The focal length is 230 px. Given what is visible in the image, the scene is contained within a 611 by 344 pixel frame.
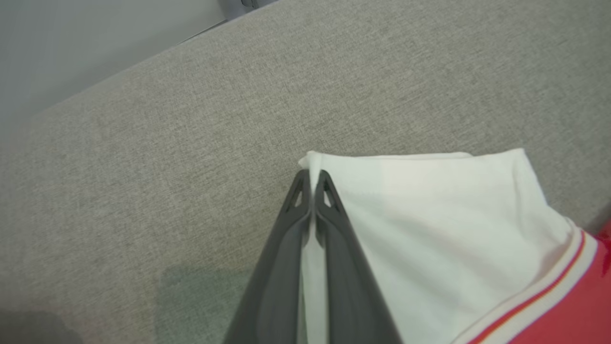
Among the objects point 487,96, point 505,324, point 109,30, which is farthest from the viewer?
point 109,30

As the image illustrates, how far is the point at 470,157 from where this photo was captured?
5.10 inches

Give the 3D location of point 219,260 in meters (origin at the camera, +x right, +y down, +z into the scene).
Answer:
(-0.044, 0.050, 0.119)

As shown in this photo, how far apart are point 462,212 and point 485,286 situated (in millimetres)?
38

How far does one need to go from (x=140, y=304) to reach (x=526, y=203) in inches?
8.26

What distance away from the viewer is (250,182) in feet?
0.421

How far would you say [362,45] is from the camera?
15.2 centimetres

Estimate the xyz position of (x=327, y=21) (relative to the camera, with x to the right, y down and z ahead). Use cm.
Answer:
(1.6, -9.9, 16.1)

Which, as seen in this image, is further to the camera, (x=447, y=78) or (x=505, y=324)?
(x=447, y=78)

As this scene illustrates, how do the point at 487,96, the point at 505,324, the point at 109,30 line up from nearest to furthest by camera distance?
1. the point at 505,324
2. the point at 487,96
3. the point at 109,30

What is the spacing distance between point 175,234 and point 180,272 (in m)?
0.020

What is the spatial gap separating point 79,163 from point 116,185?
0.031 metres

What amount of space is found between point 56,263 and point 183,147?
93mm

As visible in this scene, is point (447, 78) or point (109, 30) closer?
point (447, 78)

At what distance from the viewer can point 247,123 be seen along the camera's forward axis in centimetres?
13.8

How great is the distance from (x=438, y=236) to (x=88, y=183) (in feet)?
0.642

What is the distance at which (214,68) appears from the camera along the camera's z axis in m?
0.152

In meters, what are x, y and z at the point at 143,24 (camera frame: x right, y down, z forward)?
(-0.284, -0.247, 0.398)

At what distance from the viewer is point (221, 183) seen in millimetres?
129

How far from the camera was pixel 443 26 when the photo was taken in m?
0.153

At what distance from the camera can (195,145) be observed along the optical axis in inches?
5.31

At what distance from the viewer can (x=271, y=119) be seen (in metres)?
0.138

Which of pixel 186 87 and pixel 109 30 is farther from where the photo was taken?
pixel 109 30
